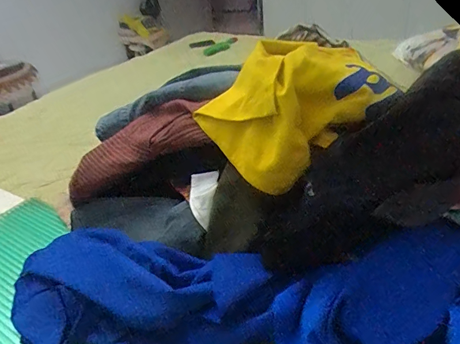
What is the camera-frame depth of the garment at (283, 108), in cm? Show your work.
Edges: (229, 161), (354, 49)
Actual size across the view ≈ 23.2 cm
Size in the image = √((354 − 229)² + (161 − 49)²) = 168 px
Focal length ≈ 380 px
Depth = focal length × actual size / size in the image = 380 × 23.2 / 168 = 52.5 cm
